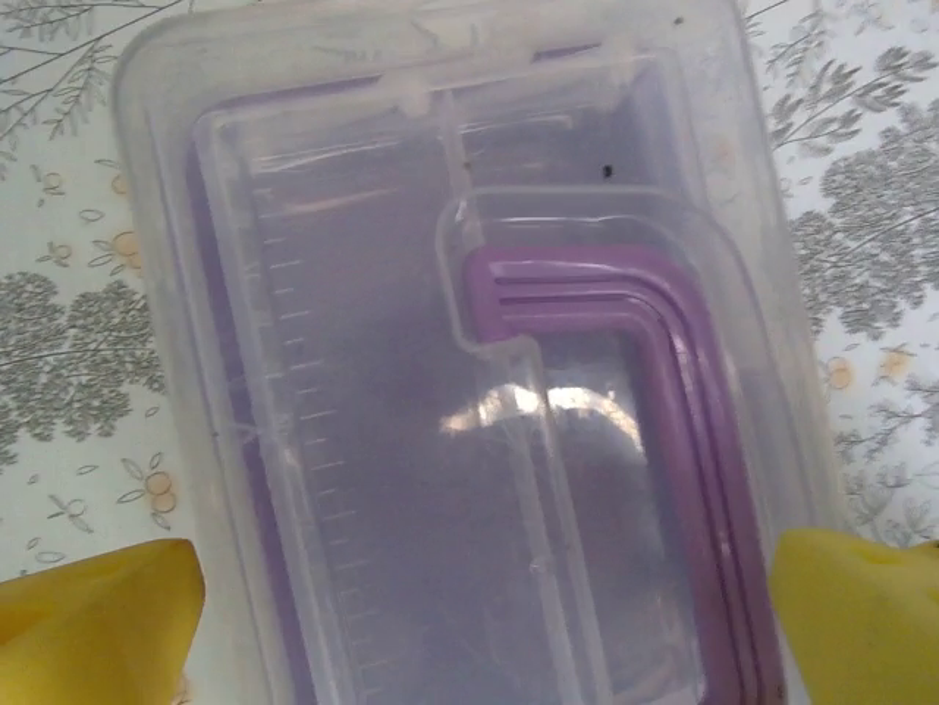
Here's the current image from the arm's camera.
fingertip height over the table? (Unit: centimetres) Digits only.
14.7

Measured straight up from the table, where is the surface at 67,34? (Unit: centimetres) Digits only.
0.0

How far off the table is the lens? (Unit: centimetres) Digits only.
24.1

